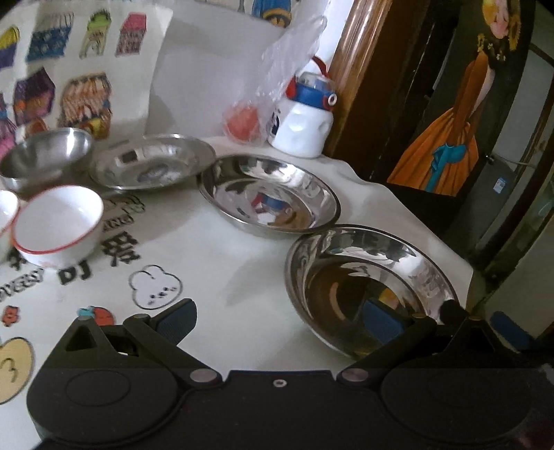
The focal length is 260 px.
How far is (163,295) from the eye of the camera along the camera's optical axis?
0.577 feet

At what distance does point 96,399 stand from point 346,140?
23.66 inches

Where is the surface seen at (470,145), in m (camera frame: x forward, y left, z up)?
(0.842, -0.828, 0.402)

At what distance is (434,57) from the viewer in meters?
0.505

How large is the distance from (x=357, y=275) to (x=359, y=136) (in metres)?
0.451

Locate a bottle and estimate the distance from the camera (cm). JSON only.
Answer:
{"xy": [303, 117], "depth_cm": 41.2}

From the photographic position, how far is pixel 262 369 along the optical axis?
0.157 m

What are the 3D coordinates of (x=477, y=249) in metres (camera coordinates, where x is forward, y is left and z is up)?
(1.807, -1.766, -0.094)

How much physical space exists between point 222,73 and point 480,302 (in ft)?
5.849

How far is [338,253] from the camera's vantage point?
25.7 cm

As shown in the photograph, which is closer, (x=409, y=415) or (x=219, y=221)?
(x=409, y=415)

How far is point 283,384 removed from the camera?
5.8 centimetres

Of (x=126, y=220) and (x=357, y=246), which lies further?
(x=357, y=246)

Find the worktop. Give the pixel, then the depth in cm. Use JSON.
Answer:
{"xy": [225, 277], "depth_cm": 20.9}

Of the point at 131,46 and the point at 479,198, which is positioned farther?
the point at 479,198

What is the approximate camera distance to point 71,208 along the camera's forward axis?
6.90 inches

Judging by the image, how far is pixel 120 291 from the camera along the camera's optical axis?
0.538 ft

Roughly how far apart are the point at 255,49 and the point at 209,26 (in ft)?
0.368

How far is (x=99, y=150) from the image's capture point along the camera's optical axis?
29.0 centimetres
